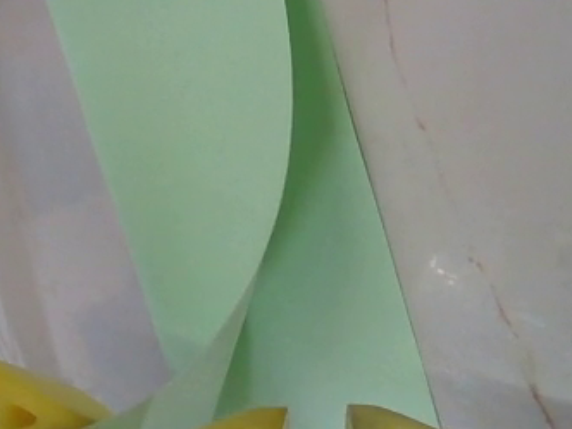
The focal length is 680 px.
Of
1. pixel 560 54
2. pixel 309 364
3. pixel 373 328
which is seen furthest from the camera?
pixel 309 364

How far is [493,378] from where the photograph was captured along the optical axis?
0.121 metres

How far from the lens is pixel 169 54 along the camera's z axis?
0.160m

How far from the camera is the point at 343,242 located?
0.452ft

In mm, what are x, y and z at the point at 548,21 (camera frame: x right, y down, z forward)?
(34, -25, 86)

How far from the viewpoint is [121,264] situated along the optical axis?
24.3cm

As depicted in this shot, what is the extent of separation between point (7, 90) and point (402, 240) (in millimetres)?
196

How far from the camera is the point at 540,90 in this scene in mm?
90

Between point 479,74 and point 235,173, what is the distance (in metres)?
0.075

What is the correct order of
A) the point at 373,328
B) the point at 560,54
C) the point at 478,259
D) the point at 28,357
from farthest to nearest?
the point at 28,357 → the point at 373,328 → the point at 478,259 → the point at 560,54

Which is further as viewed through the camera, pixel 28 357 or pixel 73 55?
pixel 28 357

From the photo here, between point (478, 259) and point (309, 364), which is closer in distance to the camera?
point (478, 259)

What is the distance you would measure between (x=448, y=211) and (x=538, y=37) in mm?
34

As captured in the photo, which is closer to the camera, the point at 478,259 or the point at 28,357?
the point at 478,259

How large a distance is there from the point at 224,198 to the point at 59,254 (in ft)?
0.509

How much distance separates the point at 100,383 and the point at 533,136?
285 mm

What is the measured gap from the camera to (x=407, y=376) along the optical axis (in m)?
0.140

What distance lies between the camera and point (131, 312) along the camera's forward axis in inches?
10.05

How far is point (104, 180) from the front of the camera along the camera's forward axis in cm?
22.3

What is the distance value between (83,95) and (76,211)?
2.47 inches

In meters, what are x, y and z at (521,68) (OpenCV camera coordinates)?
(0.032, -0.020, 0.091)

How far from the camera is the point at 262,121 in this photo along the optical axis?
0.466 feet

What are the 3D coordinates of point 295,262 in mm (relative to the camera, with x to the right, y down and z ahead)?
(2, 11, 155)
